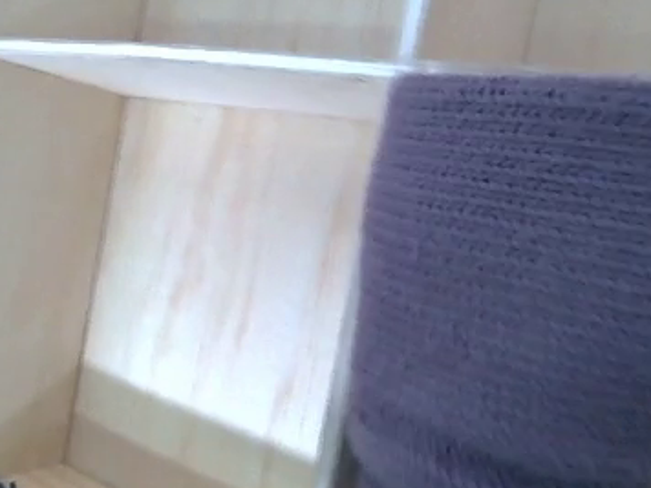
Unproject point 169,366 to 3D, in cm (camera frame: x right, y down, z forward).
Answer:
(-4.1, 3.2, 18.7)

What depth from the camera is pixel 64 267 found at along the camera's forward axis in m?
0.193

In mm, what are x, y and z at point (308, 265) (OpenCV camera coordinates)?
(-4, 5, 166)

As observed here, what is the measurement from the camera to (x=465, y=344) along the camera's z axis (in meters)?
0.084

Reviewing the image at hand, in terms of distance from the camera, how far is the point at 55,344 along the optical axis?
19.6cm

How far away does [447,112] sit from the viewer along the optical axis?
88mm

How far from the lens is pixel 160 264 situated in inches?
7.49

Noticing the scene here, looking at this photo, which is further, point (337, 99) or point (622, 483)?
point (337, 99)

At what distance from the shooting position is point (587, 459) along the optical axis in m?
0.077

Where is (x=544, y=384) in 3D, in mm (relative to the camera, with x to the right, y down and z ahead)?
(24, 15, 78)

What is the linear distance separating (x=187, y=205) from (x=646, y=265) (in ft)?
0.436

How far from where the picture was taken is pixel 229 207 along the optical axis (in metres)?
0.179

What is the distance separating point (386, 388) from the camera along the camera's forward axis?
0.299 feet

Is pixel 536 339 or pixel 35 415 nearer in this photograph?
pixel 536 339

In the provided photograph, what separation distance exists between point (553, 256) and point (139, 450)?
0.146 m

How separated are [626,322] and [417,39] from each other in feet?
0.172

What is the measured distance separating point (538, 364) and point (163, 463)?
13.5cm

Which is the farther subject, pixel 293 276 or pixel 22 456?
pixel 22 456

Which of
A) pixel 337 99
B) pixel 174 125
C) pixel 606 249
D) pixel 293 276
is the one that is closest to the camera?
pixel 606 249

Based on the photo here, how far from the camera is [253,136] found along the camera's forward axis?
0.580ft

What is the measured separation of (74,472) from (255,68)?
13.5 centimetres

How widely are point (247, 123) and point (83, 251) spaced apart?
0.200 feet

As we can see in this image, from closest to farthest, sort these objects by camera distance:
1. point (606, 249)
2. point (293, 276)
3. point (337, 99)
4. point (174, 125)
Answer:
point (606, 249) < point (337, 99) < point (293, 276) < point (174, 125)
